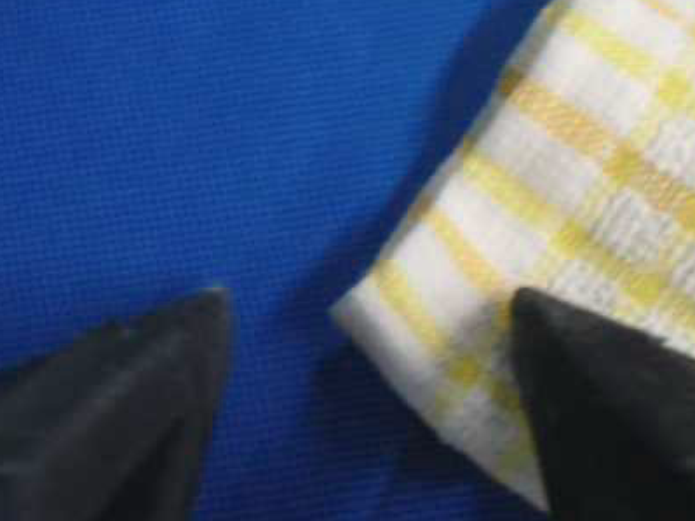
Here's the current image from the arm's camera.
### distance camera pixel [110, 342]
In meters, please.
0.134 m, roughly.

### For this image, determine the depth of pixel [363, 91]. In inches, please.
Somewhere near 7.1 in.

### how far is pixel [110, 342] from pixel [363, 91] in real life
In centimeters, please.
That's roughly 6.8 cm.

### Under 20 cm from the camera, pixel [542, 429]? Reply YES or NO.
YES

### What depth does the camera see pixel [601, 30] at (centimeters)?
Somewhere near 17.9 cm.

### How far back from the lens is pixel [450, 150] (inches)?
Approximately 7.0 in.

